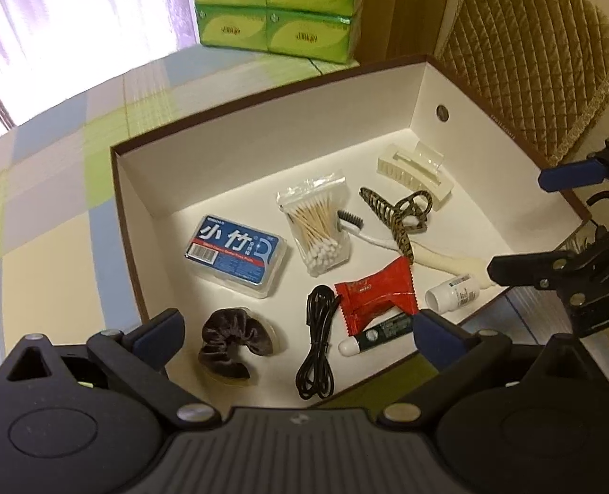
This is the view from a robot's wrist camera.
Input: Give an estimate of the distance between the blue floss case @ (237,256) and the red packet @ (378,298).
Output: 127 mm
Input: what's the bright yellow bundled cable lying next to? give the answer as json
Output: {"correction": "the bundled cable is black, not yellow", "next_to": "red packet"}
Input: distance the quilted chair cushion @ (535,67) and the dark scrunchie @ (237,341)
Output: 766 mm
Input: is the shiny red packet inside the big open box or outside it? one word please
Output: inside
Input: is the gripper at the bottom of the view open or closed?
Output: the gripper is open.
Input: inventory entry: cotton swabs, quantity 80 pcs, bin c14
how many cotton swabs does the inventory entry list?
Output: the entry lists 80 pcs of cotton swabs.
